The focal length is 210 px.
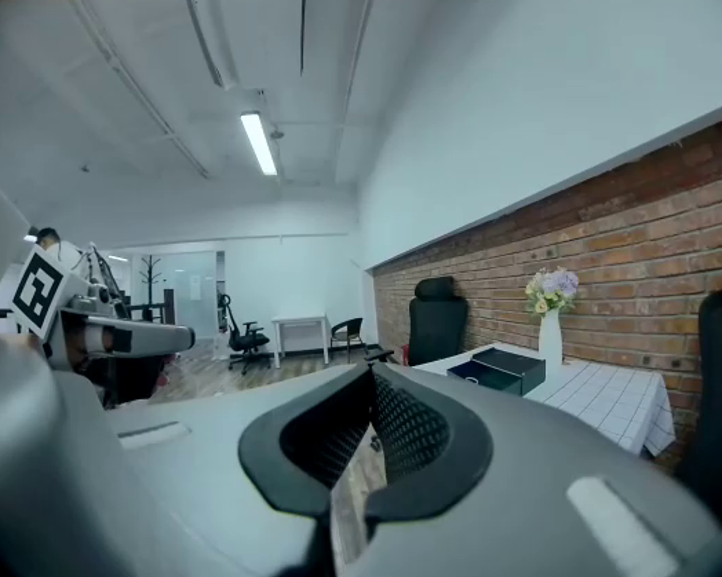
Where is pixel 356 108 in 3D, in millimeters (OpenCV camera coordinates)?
(-78, -2033, 1841)

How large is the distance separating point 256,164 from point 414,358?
3.808 meters

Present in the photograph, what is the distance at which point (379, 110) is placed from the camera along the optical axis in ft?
6.208

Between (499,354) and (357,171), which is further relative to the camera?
(357,171)

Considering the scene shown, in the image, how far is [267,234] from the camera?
3.379 meters

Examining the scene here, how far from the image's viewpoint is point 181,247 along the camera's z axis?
322.3cm

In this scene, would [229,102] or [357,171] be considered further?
[357,171]

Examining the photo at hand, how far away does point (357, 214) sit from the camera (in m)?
3.629

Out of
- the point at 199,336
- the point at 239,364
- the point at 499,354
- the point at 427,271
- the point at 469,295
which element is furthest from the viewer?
the point at 199,336

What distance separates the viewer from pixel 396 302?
259.5 cm

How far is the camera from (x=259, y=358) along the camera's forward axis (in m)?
3.207

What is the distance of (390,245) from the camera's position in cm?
219.0

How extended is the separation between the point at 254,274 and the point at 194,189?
2.154 metres

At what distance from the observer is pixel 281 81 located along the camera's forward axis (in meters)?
1.138

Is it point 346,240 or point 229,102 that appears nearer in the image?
point 229,102

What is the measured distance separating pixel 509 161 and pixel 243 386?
10.332 ft

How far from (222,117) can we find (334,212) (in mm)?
2299

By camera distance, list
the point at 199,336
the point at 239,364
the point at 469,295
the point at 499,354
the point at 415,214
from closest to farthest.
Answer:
the point at 499,354 → the point at 469,295 → the point at 415,214 → the point at 239,364 → the point at 199,336

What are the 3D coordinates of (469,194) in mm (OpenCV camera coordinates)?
(573, -486, 943)

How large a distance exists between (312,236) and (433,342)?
2.811 m

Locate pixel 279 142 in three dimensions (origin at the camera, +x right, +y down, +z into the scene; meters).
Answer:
(-1.213, -2.061, 2.449)

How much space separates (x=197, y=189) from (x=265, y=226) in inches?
66.06

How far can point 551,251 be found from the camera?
663 mm
